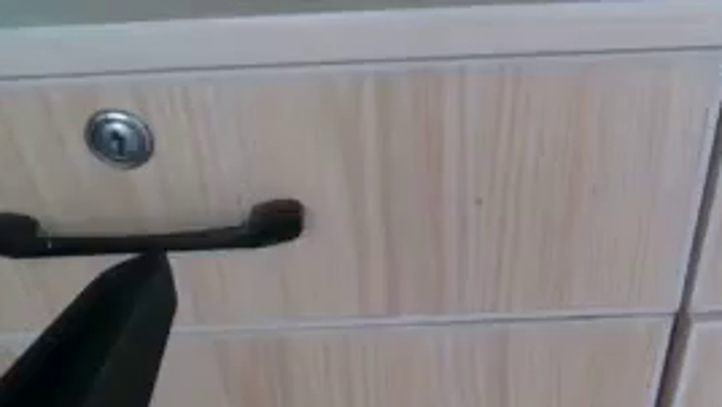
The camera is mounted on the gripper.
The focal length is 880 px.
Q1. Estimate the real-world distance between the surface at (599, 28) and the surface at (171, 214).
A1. About 0.190 m apart.

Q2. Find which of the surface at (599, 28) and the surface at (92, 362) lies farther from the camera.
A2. the surface at (599, 28)

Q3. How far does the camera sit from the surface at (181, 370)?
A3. I'd say 0.457 m.

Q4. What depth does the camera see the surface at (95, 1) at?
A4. The depth is 0.339 m.

